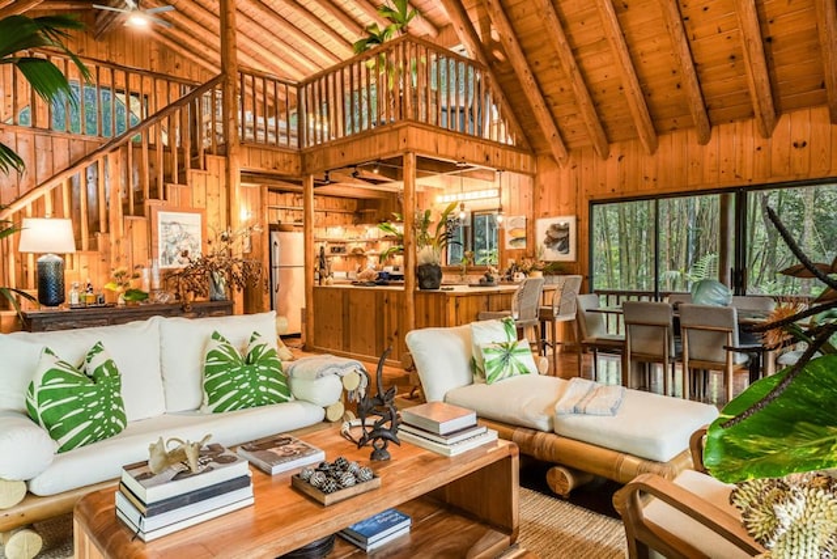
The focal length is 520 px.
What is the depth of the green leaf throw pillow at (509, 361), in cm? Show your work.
Endpoints: (482, 367), (533, 355)
True span ≈ 34.4 cm
Span in pixels = sqrt((533 - 482)^2 + (367 - 355)^2) = 52 px
Distance from the camera = focal length * true span / span in pixels = 520 * 34.4 / 52 = 344.0 cm
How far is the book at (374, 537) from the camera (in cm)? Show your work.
Endpoints: (349, 543), (409, 518)
True span ≈ 24.0 cm
Span in pixels = sqrt((409 - 349)^2 + (543 - 518)^2) = 65 px
Distance from the camera = focal length * true span / span in pixels = 520 * 24.0 / 65 = 192.0 cm
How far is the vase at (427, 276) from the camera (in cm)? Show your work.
Endpoints: (429, 262), (429, 290)
True span ≈ 30.3 cm
Span in pixels = 290 - 262 = 28 px
Distance from the camera = focal length * true span / span in pixels = 520 * 30.3 / 28 = 562.7 cm
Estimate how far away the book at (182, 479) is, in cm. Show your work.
Endpoints: (127, 487), (240, 456)
True span ≈ 35.7 cm
Span in pixels = sqrt((240 - 127)^2 + (487 - 456)^2) = 117 px
Distance from the camera = focal length * true span / span in pixels = 520 * 35.7 / 117 = 158.7 cm
